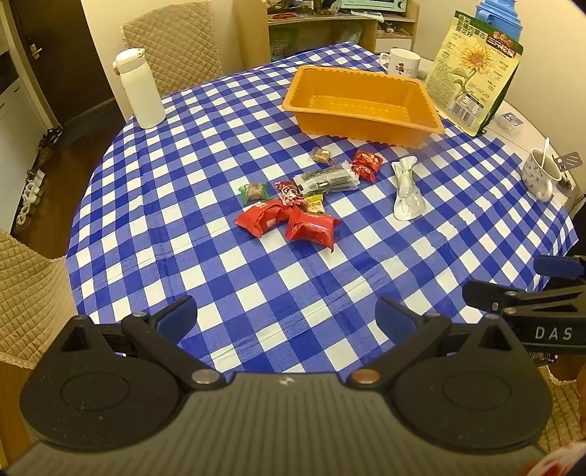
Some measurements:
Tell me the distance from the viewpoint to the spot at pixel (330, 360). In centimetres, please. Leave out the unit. 26.2
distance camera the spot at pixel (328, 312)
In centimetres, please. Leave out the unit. 28.9
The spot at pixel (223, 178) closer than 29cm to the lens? no
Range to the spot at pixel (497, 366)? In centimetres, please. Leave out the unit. 5.0
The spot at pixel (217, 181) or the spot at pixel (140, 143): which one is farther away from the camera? spot at pixel (140, 143)
